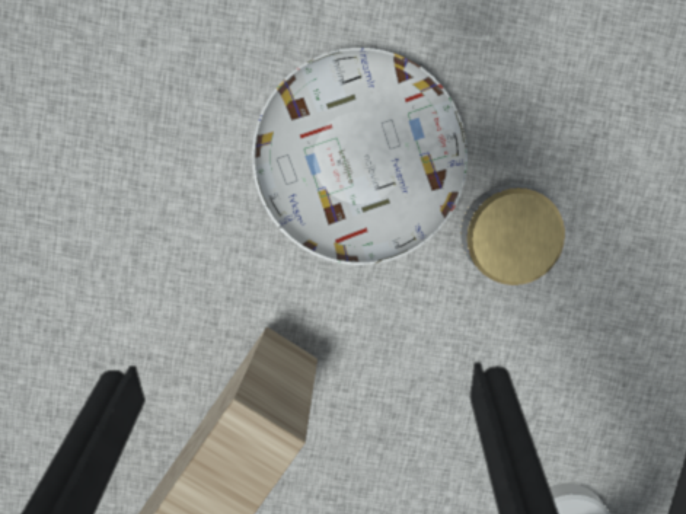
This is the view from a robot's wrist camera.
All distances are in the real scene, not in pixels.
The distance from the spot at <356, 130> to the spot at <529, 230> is 7 inches.
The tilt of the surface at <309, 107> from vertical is 61 degrees.
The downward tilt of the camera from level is 78 degrees.
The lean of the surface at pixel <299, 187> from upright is 63 degrees.
